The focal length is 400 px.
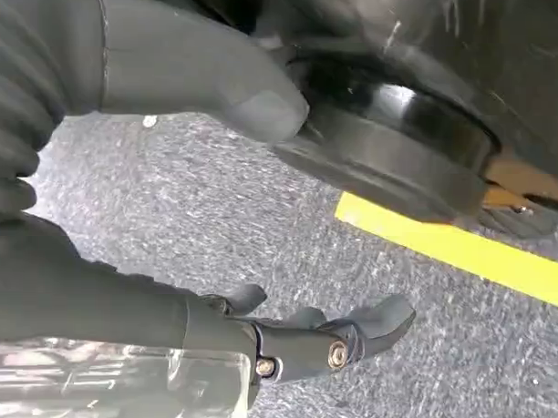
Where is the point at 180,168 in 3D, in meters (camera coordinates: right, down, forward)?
(-0.230, -0.097, 0.954)

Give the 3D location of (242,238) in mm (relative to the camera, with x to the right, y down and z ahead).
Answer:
(-72, 60, 816)

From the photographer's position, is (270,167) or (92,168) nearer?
(270,167)

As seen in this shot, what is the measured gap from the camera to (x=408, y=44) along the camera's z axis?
0.406 feet

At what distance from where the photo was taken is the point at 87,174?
3.807ft

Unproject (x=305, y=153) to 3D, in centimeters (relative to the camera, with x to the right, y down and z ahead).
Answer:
(1.1, -2.2, 15.6)

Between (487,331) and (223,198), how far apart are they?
0.563 m

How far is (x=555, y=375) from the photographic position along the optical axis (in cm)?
48.5

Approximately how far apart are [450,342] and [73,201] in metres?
1.067

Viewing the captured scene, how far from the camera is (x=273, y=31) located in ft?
0.509

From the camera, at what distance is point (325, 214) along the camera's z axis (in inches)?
28.17

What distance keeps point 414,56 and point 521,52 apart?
45 millimetres

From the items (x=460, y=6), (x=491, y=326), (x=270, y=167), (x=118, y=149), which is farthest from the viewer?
(x=118, y=149)

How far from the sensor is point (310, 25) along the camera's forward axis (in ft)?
0.453

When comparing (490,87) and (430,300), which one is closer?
(490,87)

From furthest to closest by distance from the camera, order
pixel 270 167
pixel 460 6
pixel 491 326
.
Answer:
pixel 270 167, pixel 491 326, pixel 460 6

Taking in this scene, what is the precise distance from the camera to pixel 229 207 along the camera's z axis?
0.851 meters

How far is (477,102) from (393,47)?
38 mm

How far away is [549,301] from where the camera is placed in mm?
500

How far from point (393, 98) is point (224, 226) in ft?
2.397

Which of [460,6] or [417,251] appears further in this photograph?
[417,251]

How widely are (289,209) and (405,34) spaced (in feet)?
2.110

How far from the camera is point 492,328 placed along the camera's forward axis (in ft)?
1.745
